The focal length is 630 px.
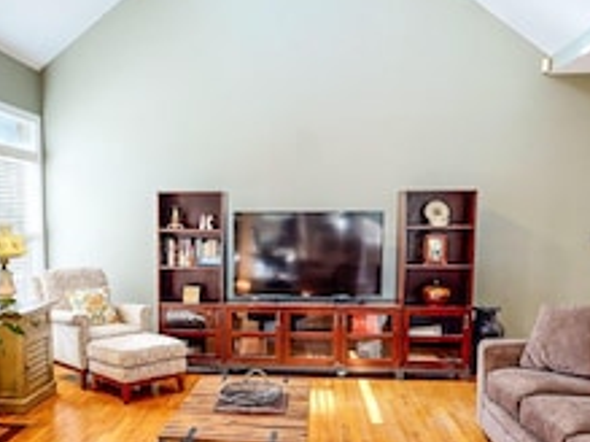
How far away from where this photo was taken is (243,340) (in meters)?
5.38

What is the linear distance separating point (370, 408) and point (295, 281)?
134 centimetres

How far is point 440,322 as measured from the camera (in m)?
5.43

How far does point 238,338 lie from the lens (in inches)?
211

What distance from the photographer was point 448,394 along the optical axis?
4877mm

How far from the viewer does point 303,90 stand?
582 centimetres

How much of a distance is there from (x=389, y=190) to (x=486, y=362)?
2.17 meters

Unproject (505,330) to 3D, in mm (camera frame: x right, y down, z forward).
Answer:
(1827, 1010, 5832)

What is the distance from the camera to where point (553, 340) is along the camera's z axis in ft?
12.5

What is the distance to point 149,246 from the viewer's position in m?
5.86

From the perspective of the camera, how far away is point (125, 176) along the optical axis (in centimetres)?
586

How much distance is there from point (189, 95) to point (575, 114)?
335cm

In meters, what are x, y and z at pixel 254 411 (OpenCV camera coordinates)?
(-0.22, 0.95, 3.06)

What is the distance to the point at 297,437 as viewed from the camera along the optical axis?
2764mm

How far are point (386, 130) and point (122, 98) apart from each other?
2.41 meters

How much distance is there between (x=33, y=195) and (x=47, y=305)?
1.60m

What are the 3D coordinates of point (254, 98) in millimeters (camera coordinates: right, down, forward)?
(-413, -1066, 5823)

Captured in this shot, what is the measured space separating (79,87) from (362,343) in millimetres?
3473
